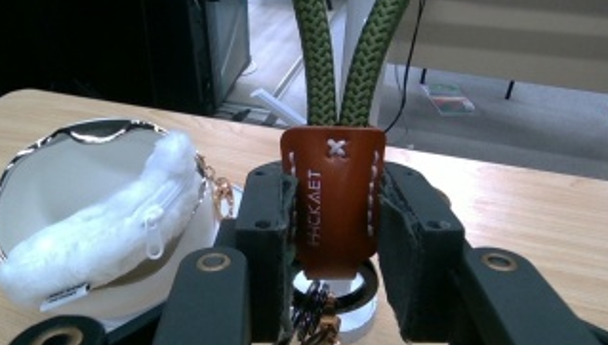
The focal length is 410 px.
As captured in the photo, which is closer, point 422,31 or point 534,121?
point 422,31

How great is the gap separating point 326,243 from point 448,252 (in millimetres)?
27

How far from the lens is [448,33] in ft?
4.52

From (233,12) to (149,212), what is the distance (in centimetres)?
173.8

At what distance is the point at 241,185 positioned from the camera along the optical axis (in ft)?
1.33

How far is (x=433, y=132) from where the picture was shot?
1722 mm

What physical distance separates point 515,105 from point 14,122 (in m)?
1.98

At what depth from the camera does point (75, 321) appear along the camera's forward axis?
0.200 feet

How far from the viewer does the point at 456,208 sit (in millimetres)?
390

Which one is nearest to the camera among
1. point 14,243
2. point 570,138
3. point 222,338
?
point 222,338

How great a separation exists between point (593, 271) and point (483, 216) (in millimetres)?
93

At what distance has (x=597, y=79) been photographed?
4.408ft

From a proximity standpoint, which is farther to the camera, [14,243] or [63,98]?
[63,98]

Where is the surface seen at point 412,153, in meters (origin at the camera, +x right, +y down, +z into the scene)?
(0.120, -0.021, 0.461)

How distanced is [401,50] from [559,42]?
0.49 m

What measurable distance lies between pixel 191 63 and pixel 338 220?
143.5cm

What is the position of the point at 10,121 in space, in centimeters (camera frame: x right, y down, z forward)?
(-35.7, -6.3, 49.5)

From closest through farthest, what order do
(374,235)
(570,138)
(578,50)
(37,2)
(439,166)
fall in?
(374,235), (439,166), (37,2), (578,50), (570,138)

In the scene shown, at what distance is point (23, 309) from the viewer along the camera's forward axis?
290 mm

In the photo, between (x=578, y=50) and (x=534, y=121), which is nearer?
(x=578, y=50)

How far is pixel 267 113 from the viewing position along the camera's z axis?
5.866 ft

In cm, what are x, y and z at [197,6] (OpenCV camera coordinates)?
(-35.6, -55.2, 137.3)

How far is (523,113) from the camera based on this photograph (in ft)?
6.17
